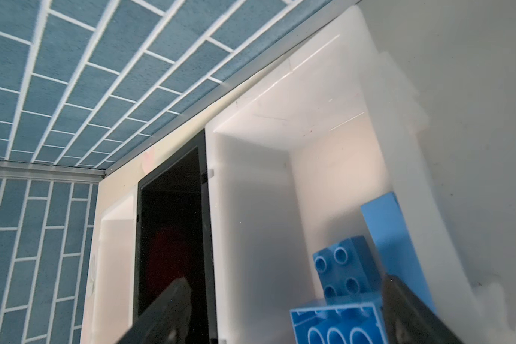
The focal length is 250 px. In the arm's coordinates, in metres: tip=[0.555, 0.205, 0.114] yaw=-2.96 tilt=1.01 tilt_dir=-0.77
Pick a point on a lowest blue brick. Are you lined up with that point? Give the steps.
Lowest blue brick: at (339, 335)
Spot straight below the gripper: (364, 267)
Error right in the picture ≈ -0.007 m
Error up in the picture ≈ -0.027 m
Picture right, in the arm's axes = (cos(yaw), sin(yaw)) = (cos(-2.96), sin(-2.96)) = (-0.984, -0.181)
Picture up, in the arm's axes = (-sin(yaw), cos(yaw)) = (0.181, -0.984)
Move = error right · picture right + error up · picture up = -0.007 · (-0.984, -0.181) + (-0.027) · (0.181, -0.984) = (0.002, 0.028) m
New position = tip + move = (0.555, 0.205) + (0.002, 0.028) = (0.557, 0.233) m
Length of the move = √(0.002² + 0.028²) = 0.028 m
Lined up (within 0.02 m)? 0.028 ≥ 0.02, so no
